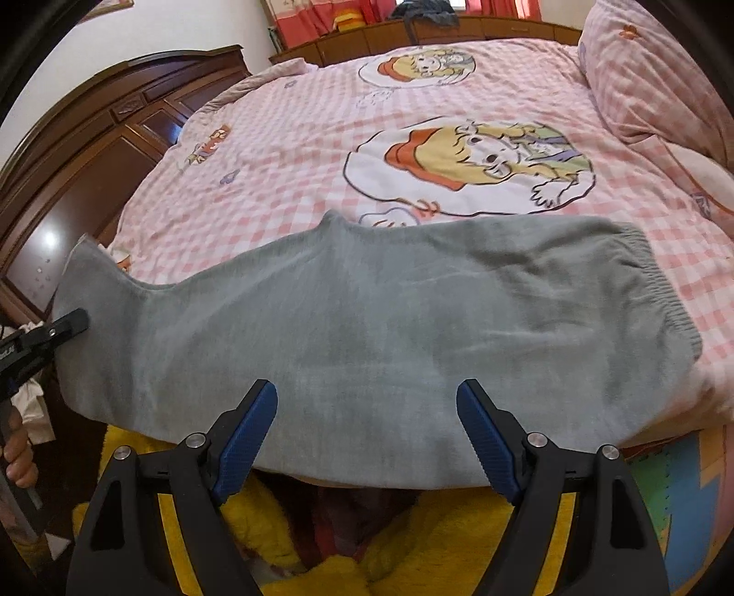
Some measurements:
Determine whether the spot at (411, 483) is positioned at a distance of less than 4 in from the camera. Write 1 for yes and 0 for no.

0

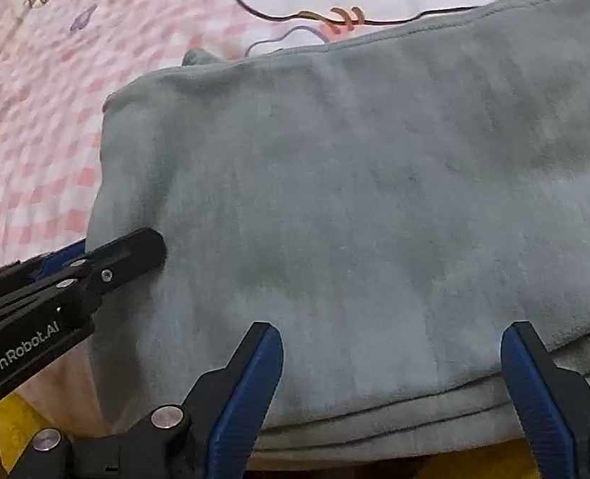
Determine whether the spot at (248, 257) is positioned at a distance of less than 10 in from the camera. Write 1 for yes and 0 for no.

1

